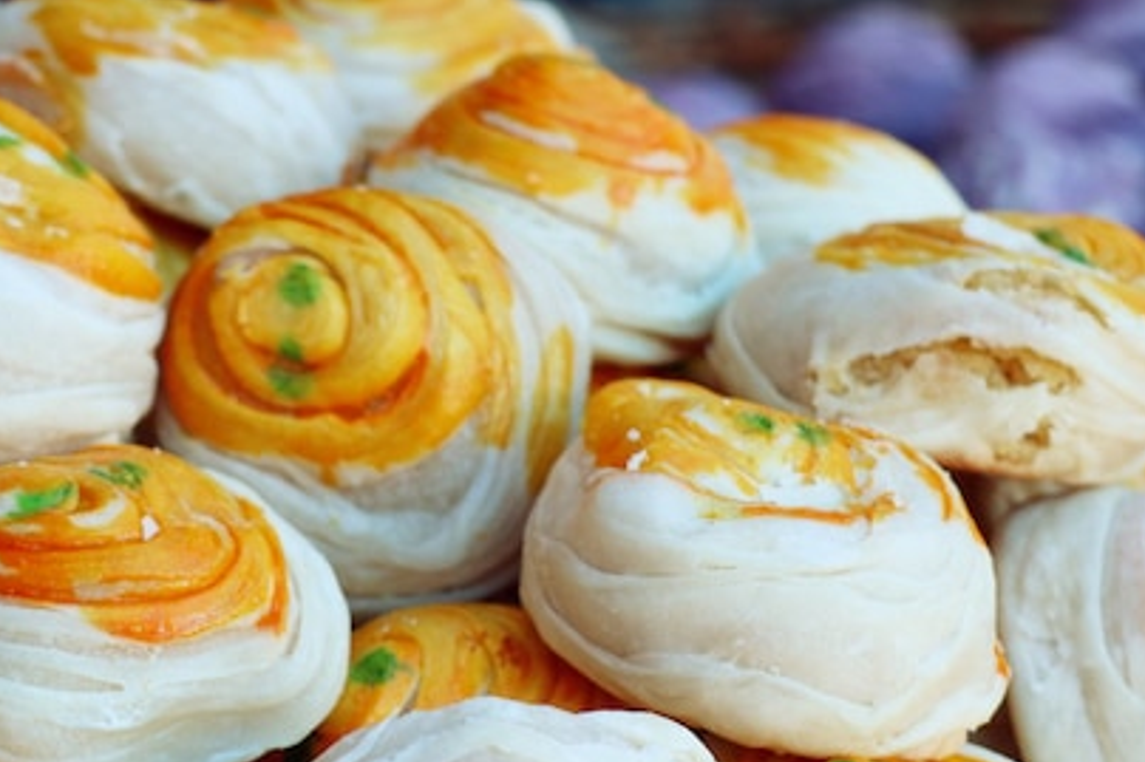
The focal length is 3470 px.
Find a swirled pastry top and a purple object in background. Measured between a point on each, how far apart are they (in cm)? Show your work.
Swirled pastry top: at (979, 338), depth ≈ 55.6 cm
Purple object in background: at (880, 72), depth ≈ 109.9 cm
Offset across the image ≈ 13.0 cm
Depth offset = 109.9 − 55.6 = 54.3 cm
Straight-line distance = √(offset across the image² + depth offset²) = √(13.0² + 54.3²) = 55.8 cm
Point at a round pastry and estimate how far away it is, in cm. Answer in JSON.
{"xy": [97, 627], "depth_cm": 50.4}
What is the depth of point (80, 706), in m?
0.504
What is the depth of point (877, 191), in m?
0.634
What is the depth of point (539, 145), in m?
0.594
